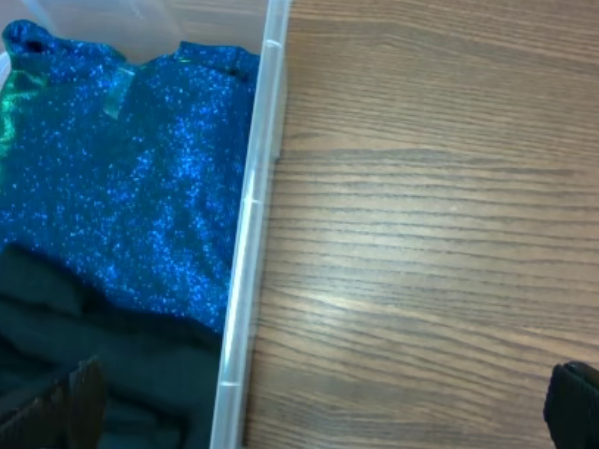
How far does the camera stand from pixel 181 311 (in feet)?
0.996

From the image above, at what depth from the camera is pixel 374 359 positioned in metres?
0.333

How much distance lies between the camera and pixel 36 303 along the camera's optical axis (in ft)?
0.948

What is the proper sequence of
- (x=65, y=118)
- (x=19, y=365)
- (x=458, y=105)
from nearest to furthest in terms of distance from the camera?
(x=19, y=365) → (x=65, y=118) → (x=458, y=105)

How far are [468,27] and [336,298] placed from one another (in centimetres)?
23.9

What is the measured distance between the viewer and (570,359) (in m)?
0.319

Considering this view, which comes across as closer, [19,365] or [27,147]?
[19,365]

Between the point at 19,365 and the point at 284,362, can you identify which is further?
the point at 284,362

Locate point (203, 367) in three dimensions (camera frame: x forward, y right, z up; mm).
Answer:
(282, -55, -83)

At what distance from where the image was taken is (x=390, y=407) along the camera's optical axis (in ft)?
1.069

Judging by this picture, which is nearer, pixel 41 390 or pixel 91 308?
pixel 41 390

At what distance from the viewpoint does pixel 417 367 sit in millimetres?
329

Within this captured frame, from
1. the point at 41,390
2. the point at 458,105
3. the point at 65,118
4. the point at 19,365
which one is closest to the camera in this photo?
the point at 41,390

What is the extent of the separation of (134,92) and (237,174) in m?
0.087

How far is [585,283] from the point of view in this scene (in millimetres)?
327

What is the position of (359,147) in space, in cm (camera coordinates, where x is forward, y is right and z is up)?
(36.1, 4.6, 5.8)

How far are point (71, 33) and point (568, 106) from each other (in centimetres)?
37.0

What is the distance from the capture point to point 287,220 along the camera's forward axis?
0.357m

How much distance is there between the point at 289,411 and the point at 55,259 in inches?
7.15

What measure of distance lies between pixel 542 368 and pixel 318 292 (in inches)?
6.41

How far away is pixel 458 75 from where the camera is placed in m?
0.364

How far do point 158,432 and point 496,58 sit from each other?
0.351 m

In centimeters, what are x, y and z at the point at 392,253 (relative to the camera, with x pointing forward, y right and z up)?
(34.5, 6.8, -2.1)
